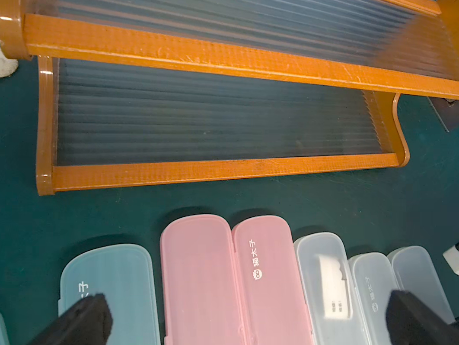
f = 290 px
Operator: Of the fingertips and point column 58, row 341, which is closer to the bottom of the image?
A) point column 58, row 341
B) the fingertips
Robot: A
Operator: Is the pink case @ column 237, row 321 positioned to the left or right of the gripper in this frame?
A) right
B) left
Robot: B
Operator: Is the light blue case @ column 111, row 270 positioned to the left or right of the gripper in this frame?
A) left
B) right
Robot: A
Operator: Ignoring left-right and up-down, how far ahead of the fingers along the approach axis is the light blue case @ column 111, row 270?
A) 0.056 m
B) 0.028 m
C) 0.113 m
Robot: C
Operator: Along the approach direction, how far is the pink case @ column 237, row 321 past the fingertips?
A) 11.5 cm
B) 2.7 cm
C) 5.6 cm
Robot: A
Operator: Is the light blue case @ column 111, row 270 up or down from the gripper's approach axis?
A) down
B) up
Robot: A
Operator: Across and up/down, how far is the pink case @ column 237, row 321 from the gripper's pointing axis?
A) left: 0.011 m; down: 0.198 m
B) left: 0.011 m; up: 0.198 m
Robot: A
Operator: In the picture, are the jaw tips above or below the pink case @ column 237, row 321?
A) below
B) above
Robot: B
